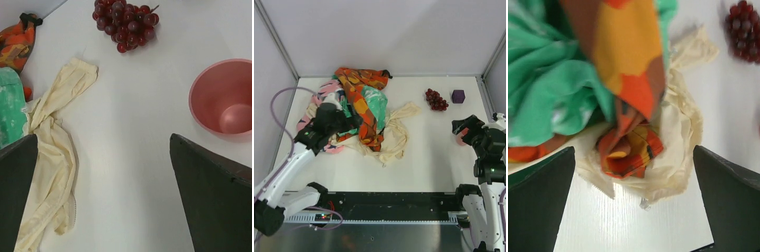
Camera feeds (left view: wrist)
In the photo, the pink cup near (234, 97) is found to the right of the gripper.
Along the gripper's pointing direction, the pink cup near (234, 97) lies ahead of the fingertips by 109mm.
